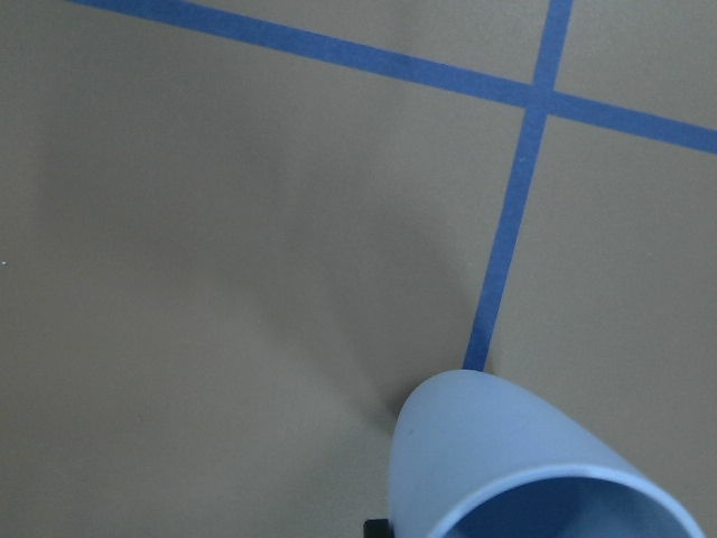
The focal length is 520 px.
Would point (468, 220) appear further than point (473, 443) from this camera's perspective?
Yes

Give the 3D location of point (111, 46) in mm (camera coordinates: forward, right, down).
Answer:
(205, -98, -89)

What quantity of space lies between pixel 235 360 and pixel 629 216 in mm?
185

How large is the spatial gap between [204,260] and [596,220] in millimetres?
171

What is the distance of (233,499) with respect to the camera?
0.778 ft

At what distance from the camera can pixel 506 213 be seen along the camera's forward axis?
22.7 centimetres

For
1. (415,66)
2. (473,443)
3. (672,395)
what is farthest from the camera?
(672,395)

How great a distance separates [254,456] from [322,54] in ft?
0.577

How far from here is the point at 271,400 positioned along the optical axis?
0.231 m

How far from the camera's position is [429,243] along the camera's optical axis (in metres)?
0.226

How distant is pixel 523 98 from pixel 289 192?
0.106 metres

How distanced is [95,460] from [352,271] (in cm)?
14.1

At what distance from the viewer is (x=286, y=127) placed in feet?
0.704

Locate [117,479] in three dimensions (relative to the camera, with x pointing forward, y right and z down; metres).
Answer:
(0.232, -0.108, 0.092)

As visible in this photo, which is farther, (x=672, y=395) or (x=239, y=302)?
(x=672, y=395)

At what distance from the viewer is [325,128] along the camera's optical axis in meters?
0.216

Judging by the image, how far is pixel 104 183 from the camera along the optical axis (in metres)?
0.213

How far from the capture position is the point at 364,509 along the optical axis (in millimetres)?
242

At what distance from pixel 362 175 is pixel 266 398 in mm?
106

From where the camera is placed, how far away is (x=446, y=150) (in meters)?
0.221

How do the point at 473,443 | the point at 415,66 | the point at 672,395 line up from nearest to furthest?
the point at 473,443 < the point at 415,66 < the point at 672,395

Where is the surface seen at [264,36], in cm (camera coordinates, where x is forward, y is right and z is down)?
(20.9, -3.8, -9.5)

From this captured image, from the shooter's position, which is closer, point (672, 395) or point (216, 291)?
point (216, 291)
